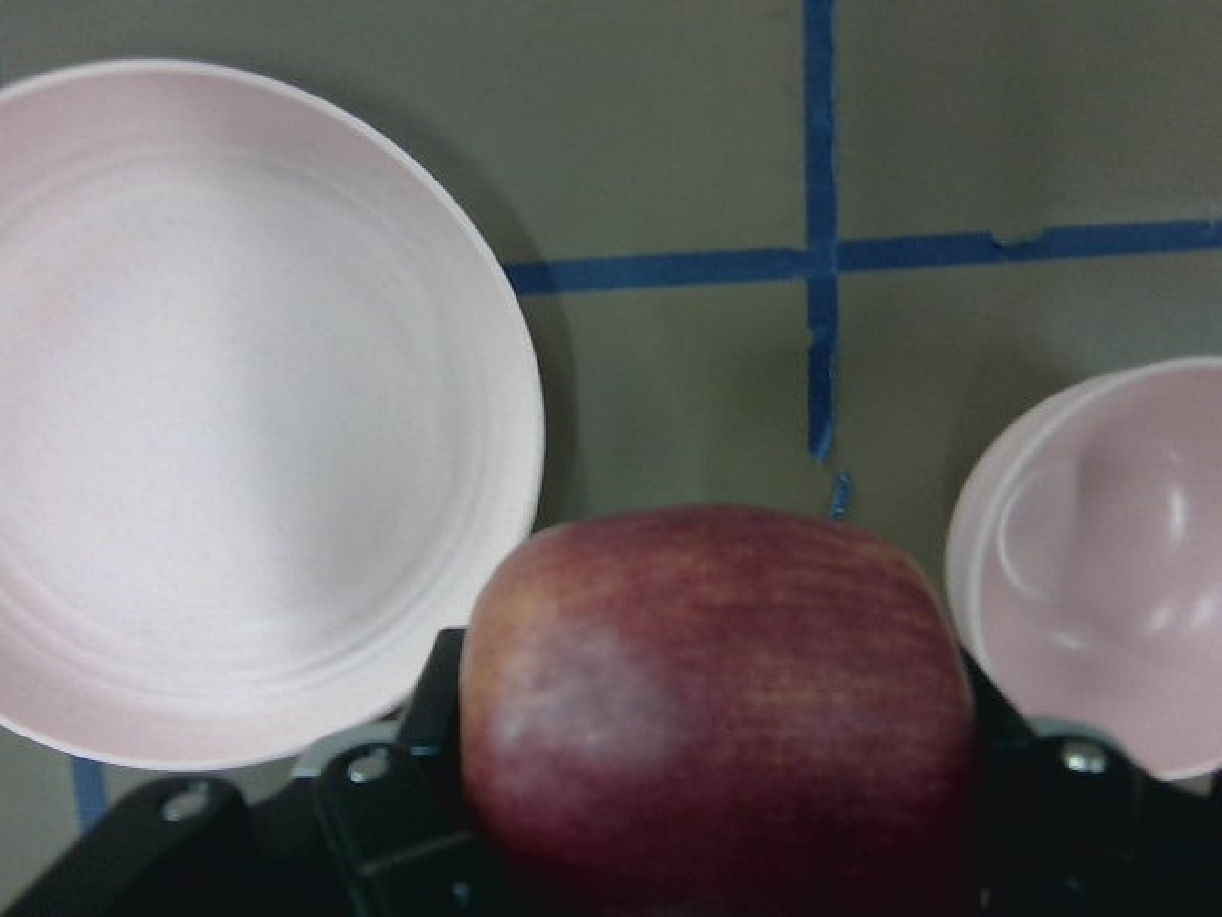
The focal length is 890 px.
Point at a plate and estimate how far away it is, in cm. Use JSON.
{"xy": [237, 402], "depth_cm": 26.7}
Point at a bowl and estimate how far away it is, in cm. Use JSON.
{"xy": [1108, 566], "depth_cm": 30.2}
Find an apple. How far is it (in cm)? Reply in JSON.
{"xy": [718, 696], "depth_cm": 11.3}
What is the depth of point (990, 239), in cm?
27.9
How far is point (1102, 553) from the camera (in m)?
0.30
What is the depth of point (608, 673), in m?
0.12
